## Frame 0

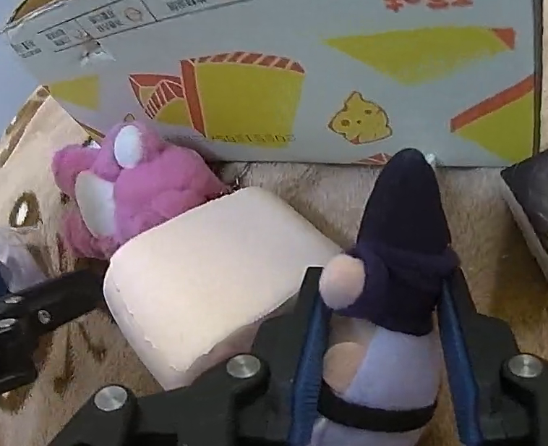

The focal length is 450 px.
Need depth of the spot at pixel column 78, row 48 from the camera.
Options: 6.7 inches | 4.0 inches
6.7 inches
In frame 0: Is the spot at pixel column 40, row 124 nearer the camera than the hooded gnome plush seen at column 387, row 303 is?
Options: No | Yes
No
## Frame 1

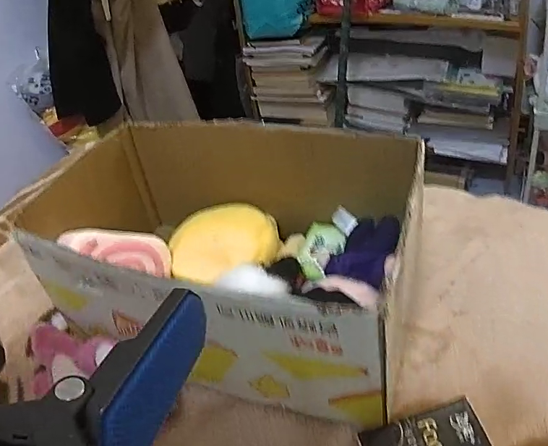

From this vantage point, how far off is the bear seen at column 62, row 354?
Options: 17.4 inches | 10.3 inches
10.3 inches
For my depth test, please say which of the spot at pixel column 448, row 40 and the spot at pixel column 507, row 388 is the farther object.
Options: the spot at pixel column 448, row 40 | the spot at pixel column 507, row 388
the spot at pixel column 448, row 40
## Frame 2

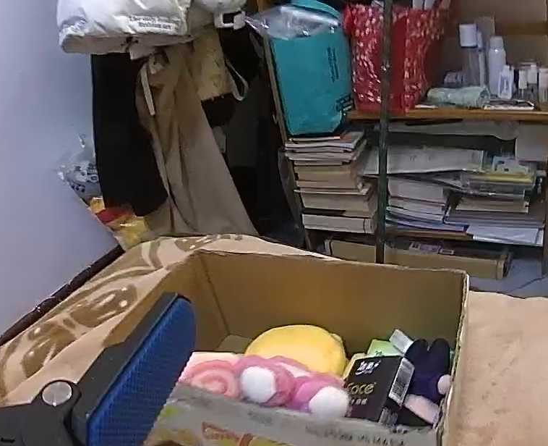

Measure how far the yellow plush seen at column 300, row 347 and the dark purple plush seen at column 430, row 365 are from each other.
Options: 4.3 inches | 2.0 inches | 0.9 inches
4.3 inches
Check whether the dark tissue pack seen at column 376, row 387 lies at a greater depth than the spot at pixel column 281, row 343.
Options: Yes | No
No
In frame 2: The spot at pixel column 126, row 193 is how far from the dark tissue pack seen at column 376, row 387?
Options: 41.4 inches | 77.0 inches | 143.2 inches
41.4 inches
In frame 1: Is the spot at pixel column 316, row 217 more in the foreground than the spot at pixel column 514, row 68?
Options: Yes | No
Yes
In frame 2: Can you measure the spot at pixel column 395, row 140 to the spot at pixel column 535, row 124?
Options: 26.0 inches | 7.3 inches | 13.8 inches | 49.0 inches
13.8 inches
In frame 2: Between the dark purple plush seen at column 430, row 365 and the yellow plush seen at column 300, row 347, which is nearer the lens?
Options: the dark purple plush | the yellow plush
the dark purple plush
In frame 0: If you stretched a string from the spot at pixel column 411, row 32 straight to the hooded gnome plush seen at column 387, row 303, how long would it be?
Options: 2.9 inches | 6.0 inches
2.9 inches
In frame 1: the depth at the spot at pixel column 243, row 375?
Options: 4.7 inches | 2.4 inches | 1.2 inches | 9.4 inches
9.4 inches
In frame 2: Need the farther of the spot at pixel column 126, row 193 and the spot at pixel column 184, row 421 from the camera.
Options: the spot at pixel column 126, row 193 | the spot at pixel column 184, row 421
the spot at pixel column 126, row 193
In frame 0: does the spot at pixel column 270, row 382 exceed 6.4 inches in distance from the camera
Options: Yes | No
No
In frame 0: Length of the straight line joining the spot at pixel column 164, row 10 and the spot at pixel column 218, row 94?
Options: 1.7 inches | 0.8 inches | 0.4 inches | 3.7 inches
1.7 inches
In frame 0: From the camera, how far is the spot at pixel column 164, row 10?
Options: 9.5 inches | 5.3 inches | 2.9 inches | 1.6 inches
5.3 inches
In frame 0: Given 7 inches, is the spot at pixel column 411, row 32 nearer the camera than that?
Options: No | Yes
Yes
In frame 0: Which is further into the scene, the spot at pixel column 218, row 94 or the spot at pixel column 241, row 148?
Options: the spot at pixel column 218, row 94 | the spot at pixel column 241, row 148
the spot at pixel column 241, row 148
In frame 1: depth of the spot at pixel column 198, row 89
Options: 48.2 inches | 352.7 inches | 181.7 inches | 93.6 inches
48.2 inches
